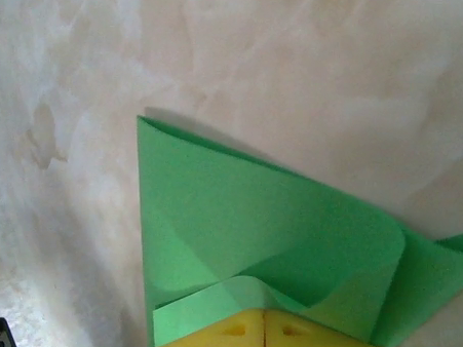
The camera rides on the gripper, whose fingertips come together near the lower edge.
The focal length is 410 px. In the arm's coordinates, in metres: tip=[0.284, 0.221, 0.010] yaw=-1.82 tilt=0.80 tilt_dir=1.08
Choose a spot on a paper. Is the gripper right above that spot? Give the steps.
Paper: pixel (262, 225)
Going straight down, the gripper lands at: (271, 326)
Offset right in the picture ≈ -0.001 m
Offset up in the picture ≈ 0.025 m
Picture right, in the arm's axes = (cos(yaw), sin(yaw)) = (cos(-1.82), sin(-1.82)) = (-0.247, -0.969)
Picture up, in the arm's axes = (-sin(yaw), cos(yaw)) = (0.969, -0.247)
Move = offset right * picture right + offset up * picture up = -0.001 * (-0.247, -0.969) + 0.025 * (0.969, -0.247) = (0.024, -0.005) m
Target = tip + move = (0.284, 0.221) + (0.024, -0.005) = (0.308, 0.216) m
Length of the move = sqrt(0.024^2 + (-0.005)^2) = 0.025 m
Lined up (within 0.02 m)? 0.025 >= 0.02, so no
